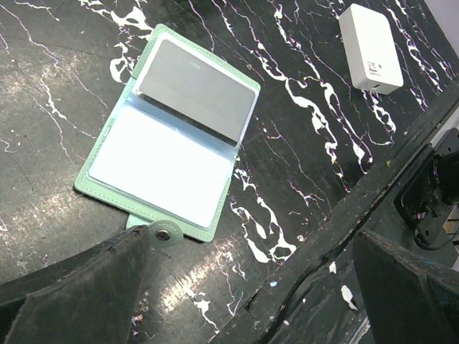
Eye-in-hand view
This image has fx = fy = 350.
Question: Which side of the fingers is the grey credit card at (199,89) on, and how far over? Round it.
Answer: 4 centimetres left

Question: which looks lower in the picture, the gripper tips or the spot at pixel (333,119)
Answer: the gripper tips

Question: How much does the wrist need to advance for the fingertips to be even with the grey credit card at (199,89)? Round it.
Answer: 16 centimetres

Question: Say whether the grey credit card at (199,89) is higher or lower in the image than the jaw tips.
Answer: higher

